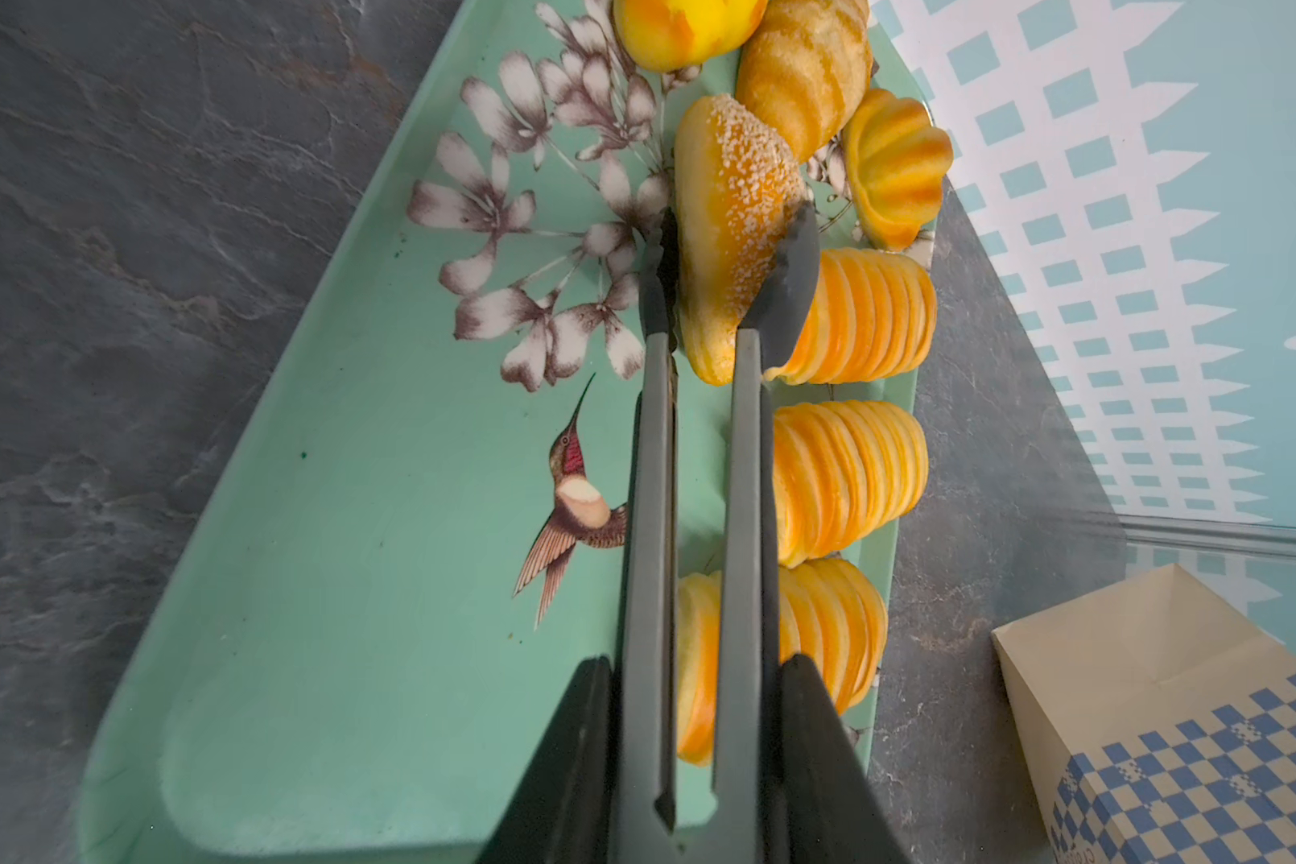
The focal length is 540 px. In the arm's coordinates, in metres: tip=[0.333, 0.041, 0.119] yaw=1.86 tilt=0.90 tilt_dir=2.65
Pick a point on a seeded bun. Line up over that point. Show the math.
Seeded bun: at (731, 211)
Where the gripper would land: (459, 589)
Gap right in the picture ~ 0.057 m
Gap up in the picture ~ 0.114 m
Picture right, in the arm's axes = (cos(yaw), sin(yaw)) = (cos(1.86), sin(1.86)) = (-0.285, 0.958)
Picture up, in the arm's axes = (-sin(yaw), cos(yaw)) = (-0.958, -0.285)
Move = gap right * picture right + gap up * picture up = 0.057 * (-0.285, 0.958) + 0.114 * (-0.958, -0.285) = (-0.125, 0.022) m
New position = tip + move = (0.333, 0.041) + (-0.125, 0.022) = (0.208, 0.063) m
Distance to move = sqrt((-0.125)**2 + 0.022**2) = 0.127 m
Lined up to begin with (within 0.02 m)? 0.127 >= 0.02, so no
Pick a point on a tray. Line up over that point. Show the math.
Tray: at (375, 588)
Where the gripper would land: (459, 589)
Gap right in the picture ~ -0.025 m
Gap up in the picture ~ 0.004 m
Picture right, in the arm's axes = (cos(yaw), sin(yaw)) = (cos(1.86), sin(1.86)) = (-0.285, 0.958)
Picture up, in the arm's axes = (-sin(yaw), cos(yaw)) = (-0.958, -0.285)
Move = gap right * picture right + gap up * picture up = -0.025 * (-0.285, 0.958) + 0.004 * (-0.958, -0.285) = (0.003, -0.025) m
New position = tip + move = (0.333, 0.041) + (0.003, -0.025) = (0.336, 0.016) m
Distance to move = sqrt(0.003**2 + (-0.025)**2) = 0.025 m
Lined up to begin with (within 0.02 m)? 0.025 >= 0.02, so no
